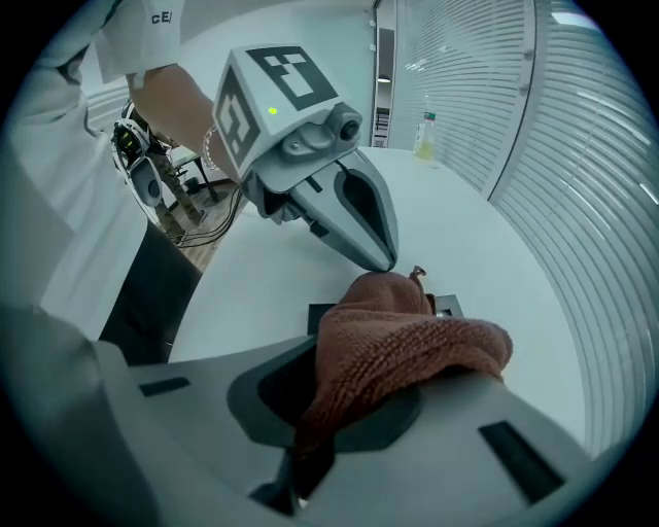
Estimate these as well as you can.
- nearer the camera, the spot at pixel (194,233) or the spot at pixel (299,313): The spot at pixel (299,313).
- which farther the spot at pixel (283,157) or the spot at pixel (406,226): The spot at pixel (406,226).
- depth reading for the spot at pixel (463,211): 25.5 centimeters.
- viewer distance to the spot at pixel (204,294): 15.1 centimeters.
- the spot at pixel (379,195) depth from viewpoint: 13.0 centimeters.
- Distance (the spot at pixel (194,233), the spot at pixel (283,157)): 217.3 centimeters.
